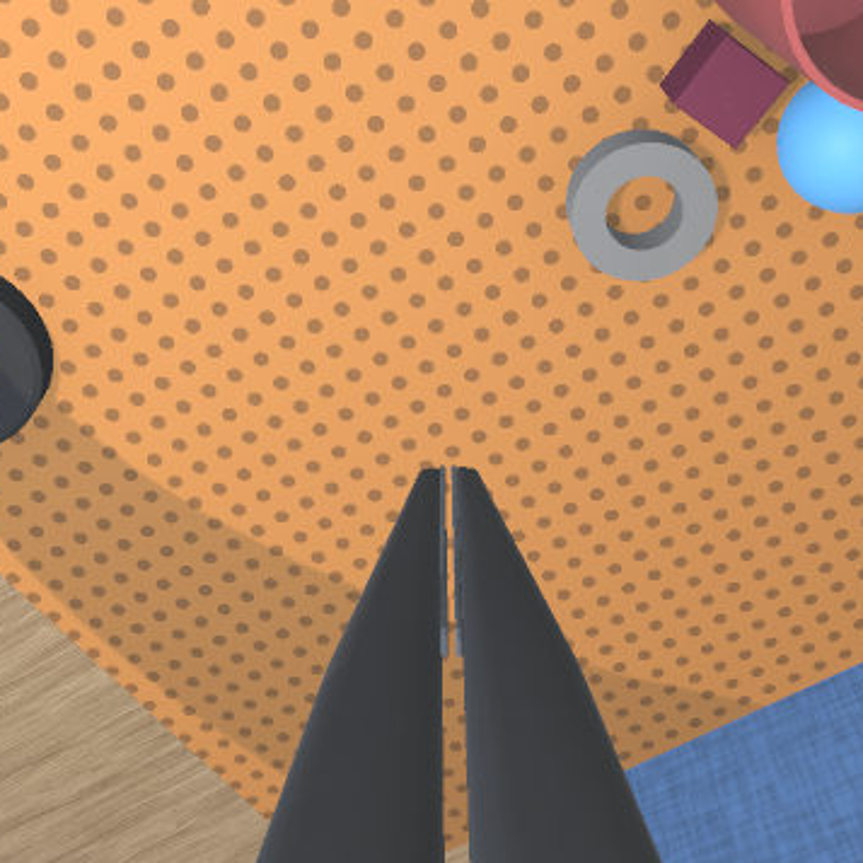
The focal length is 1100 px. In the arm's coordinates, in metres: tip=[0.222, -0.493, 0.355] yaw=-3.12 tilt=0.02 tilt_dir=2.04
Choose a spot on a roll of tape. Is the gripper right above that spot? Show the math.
Roll of tape: pixel (661, 240)
Spot straight below the gripper: (431, 39)
Error right in the image ~ 0.094 m
Error up in the image ~ -0.082 m
Image right, in the arm's axes = (cos(yaw), sin(yaw)) = (cos(-3.12), sin(-3.12)) = (-1.000, -0.022)
Image up, in the arm's axes = (-sin(yaw), cos(yaw)) = (0.022, -1.000)
Move = error right * image right + error up * image up = 0.094 * (-1.000, -0.022) + (-0.082) * (0.022, -1.000) = (-0.096, 0.080) m
Goal = tip + move = (0.222, -0.493) + (-0.096, 0.080) = (0.126, -0.413) m
Distance to move = sqrt((-0.096)**2 + 0.080**2) = 0.125 m
Lined up (within 0.02 m)? 0.125 >= 0.02, so no
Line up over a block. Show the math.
Block: pixel (724, 85)
Spot straight below the gripper: (431, 39)
Error right in the image ~ 0.110 m
Error up in the image ~ -0.013 m
Image right, in the arm's axes = (cos(yaw), sin(yaw)) = (cos(-3.12), sin(-3.12)) = (-1.000, -0.022)
Image up, in the arm's axes = (-sin(yaw), cos(yaw)) = (0.022, -1.000)
Move = error right * image right + error up * image up = 0.110 * (-1.000, -0.022) + (-0.013) * (0.022, -1.000) = (-0.110, 0.011) m
Goal = tip + move = (0.222, -0.493) + (-0.110, 0.011) = (0.112, -0.482) m
Distance to move = sqrt((-0.110)**2 + 0.011**2) = 0.111 m
Lined up already (within 0.02 m)? 0.111 >= 0.02, so no
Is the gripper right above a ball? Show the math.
Ball: pixel (849, 153)
Spot straight below the gripper: (431, 39)
Error right in the image ~ 0.152 m
Error up in the image ~ -0.033 m
Image right, in the arm's axes = (cos(yaw), sin(yaw)) = (cos(-3.12), sin(-3.12)) = (-1.000, -0.022)
Image up, in the arm's axes = (-sin(yaw), cos(yaw)) = (0.022, -1.000)
Move = error right * image right + error up * image up = 0.152 * (-1.000, -0.022) + (-0.033) * (0.022, -1.000) = (-0.153, 0.030) m
Goal = tip + move = (0.222, -0.493) + (-0.153, 0.030) = (0.069, -0.463) m
Distance to move = sqrt((-0.153)**2 + 0.030**2) = 0.156 m
Lined up (within 0.02 m)? 0.156 >= 0.02, so no
